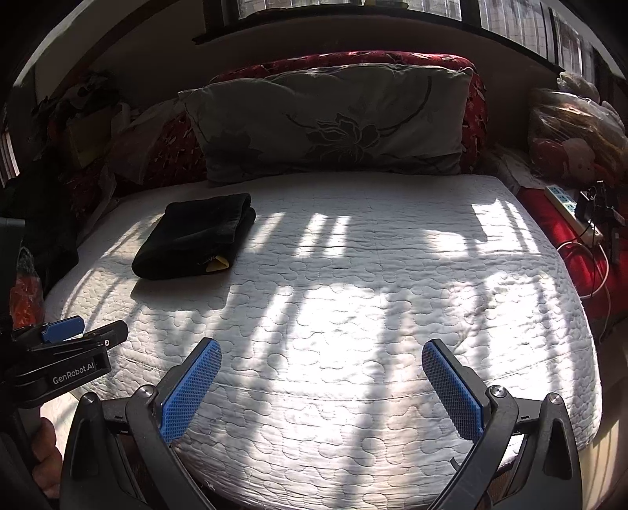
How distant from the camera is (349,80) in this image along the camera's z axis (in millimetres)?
379

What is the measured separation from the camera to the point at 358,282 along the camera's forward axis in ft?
0.957

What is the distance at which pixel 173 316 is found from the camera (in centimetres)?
27.2

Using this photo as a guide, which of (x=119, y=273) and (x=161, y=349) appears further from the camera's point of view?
(x=119, y=273)

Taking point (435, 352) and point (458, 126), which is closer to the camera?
point (435, 352)

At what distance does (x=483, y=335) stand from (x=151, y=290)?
1.484 ft

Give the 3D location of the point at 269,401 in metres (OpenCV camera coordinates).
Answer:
(-0.050, 0.130, 0.210)

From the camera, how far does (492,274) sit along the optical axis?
0.274 meters

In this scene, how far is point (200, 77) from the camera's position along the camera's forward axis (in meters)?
0.576

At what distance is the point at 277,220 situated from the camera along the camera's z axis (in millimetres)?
383

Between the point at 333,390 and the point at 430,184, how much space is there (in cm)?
44.6

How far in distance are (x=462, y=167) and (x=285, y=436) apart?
2.277 ft

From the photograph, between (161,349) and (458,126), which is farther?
(458,126)

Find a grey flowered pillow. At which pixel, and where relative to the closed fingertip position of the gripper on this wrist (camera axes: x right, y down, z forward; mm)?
[330, 122], offset (19, -342, 304)

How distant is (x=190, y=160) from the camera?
1.983 ft

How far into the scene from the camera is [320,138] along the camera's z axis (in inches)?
18.34

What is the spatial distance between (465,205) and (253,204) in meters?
0.406

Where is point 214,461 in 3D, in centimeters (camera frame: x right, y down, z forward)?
(-11.3, 20.5, 17.8)
